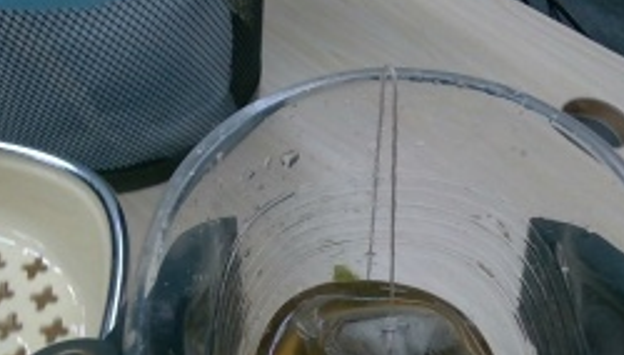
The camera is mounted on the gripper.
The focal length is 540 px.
Next, the distance between the bin near (58, 58) and the point at (205, 11). Use a full sentence.
The vector from the bin near (58, 58) to the point at (205, 11) has a length of 0.070 m.

What depth would a depth sensor at the camera report for the point at (340, 36)? Use a full sentence.
The point at (340, 36) has a depth from the camera of 0.413 m.

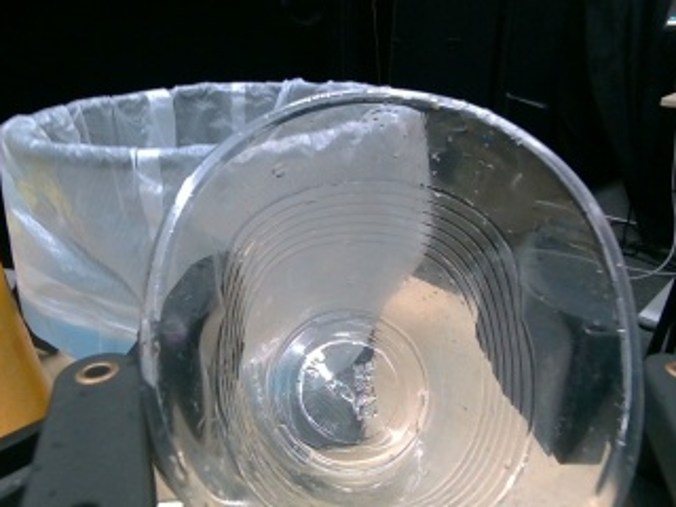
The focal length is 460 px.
Next, the distance between the point at (140, 184) and the bin near (85, 212). Use a full sentence.
The vector from the point at (140, 184) to the bin near (85, 212) has a length of 0.037 m.

What depth would a depth sensor at the camera report for the cup near (391, 326)? Use a full sentence.
The cup near (391, 326) has a depth from the camera of 0.162 m.

